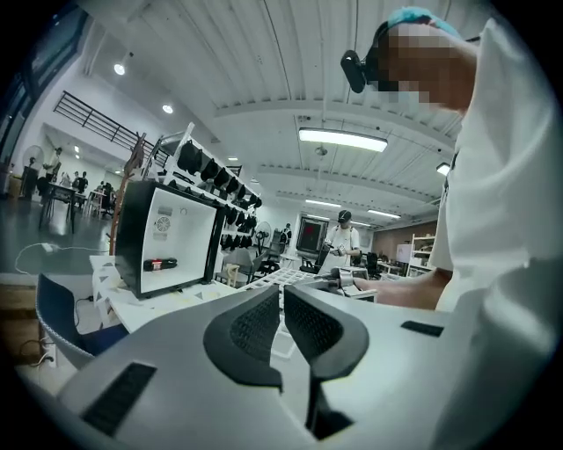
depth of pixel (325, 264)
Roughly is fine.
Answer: It's 1.75 m away.
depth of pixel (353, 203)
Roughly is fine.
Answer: It's 4.15 m away.
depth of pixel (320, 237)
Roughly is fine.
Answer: It's 5.94 m away.
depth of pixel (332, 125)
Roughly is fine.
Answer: It's 1.58 m away.
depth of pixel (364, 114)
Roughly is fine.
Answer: It's 1.11 m away.
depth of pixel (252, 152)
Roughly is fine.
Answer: It's 2.78 m away.
